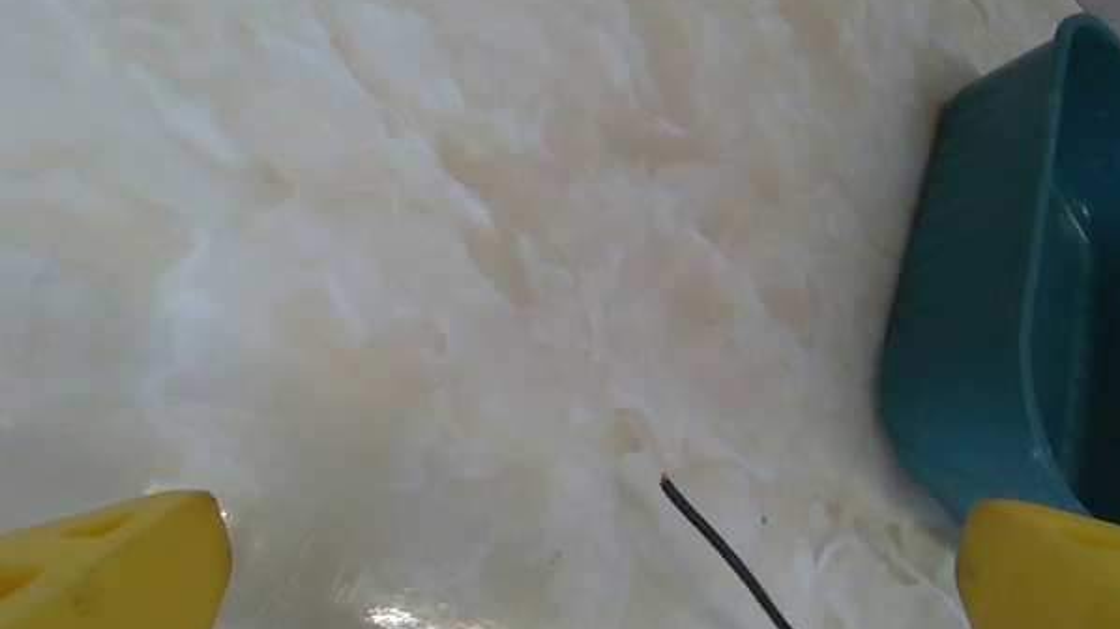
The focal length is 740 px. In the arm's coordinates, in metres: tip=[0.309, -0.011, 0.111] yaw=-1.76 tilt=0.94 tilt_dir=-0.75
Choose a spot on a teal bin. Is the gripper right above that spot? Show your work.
Teal bin: pixel (1083, 304)
Going straight down, the gripper lands at: (339, 511)
Offset right in the picture ≈ 0.383 m
Offset up in the picture ≈ 0.104 m
Picture right, in the arm's axes = (cos(yaw), sin(yaw)) = (cos(-1.76), sin(-1.76)) = (-0.188, -0.982)
Picture up, in the arm's axes = (-sin(yaw), cos(yaw)) = (0.982, -0.188)
Move = offset right × picture right + offset up × picture up = 0.383 × (-0.188, -0.982) + 0.104 × (0.982, -0.188) = (0.030, -0.396) m
Goal = tip + move = (0.309, -0.011) + (0.030, -0.396) = (0.339, -0.407) m
Length of the move = √(0.030² + (-0.396)²) = 0.397 m
Lined up (within 0.02 m)? 0.397 ≥ 0.02, so no
